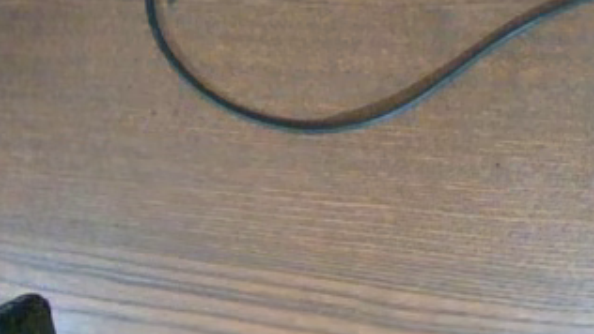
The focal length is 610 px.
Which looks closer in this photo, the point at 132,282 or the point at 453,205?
the point at 453,205

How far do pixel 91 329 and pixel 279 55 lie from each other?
17.7 centimetres

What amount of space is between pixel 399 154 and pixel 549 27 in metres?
0.09

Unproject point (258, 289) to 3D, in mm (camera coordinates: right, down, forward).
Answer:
(-18, 61, 317)

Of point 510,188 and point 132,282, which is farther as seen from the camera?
point 132,282

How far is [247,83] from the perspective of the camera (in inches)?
12.32

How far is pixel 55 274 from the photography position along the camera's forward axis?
1.139ft

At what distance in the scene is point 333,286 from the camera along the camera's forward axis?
30.7cm

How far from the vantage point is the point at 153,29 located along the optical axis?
0.32 metres

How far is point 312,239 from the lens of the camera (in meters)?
0.31

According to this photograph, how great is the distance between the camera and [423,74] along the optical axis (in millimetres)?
289

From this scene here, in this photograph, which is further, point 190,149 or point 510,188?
point 190,149

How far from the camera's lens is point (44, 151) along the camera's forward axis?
34.5cm

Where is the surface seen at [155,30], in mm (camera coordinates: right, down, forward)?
(-74, -72, 323)

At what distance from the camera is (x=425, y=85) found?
289 mm

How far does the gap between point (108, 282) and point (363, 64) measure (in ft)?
0.58

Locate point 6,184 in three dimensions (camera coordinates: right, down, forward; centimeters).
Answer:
(-15.8, 0.9, 35.2)

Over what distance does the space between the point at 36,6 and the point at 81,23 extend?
0.098ft

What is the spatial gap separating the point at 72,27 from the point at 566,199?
0.27 metres

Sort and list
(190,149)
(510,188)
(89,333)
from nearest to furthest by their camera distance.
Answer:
(510,188)
(190,149)
(89,333)

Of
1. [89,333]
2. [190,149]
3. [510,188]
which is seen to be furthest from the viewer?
[89,333]

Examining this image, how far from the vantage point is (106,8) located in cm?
33.2
